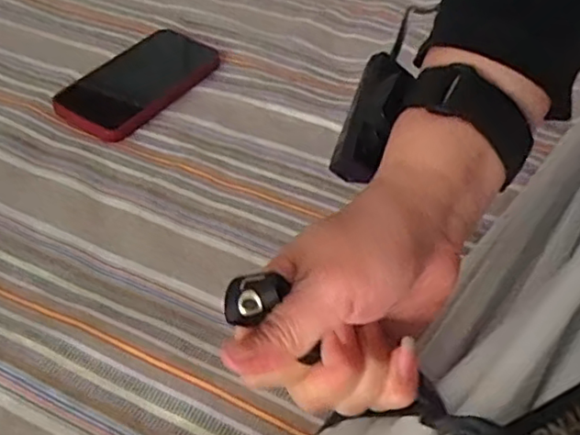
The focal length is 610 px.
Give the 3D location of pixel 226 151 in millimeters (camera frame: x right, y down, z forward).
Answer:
(-54, -56, 515)

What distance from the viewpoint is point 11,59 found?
0.581 metres

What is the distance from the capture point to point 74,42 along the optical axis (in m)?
0.618

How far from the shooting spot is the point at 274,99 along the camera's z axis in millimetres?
566

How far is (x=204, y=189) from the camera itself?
484 mm

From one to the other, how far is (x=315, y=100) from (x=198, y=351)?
0.904ft

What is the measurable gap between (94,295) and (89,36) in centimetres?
33.8

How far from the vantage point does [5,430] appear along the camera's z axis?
0.336 m

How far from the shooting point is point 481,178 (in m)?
0.289

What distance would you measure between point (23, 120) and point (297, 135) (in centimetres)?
24.0

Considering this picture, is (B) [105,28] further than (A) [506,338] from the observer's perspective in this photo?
Yes

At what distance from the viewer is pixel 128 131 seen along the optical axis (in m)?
0.521

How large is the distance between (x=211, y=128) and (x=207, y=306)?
0.190 meters

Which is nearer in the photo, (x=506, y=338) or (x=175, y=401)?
(x=506, y=338)

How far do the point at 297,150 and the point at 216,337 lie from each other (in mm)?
194

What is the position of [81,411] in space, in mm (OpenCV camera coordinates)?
(-121, 113, 348)

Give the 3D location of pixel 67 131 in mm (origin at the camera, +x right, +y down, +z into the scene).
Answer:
(-193, -74, 519)

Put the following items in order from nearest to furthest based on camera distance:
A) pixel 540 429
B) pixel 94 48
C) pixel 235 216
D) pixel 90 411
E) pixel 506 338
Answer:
pixel 540 429 < pixel 506 338 < pixel 90 411 < pixel 235 216 < pixel 94 48

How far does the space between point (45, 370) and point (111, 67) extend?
0.320 meters

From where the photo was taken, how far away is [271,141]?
52.8cm

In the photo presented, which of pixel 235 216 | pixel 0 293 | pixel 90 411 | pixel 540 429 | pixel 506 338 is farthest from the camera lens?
pixel 235 216

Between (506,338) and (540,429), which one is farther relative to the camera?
(506,338)

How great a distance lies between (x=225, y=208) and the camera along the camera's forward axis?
0.469 metres
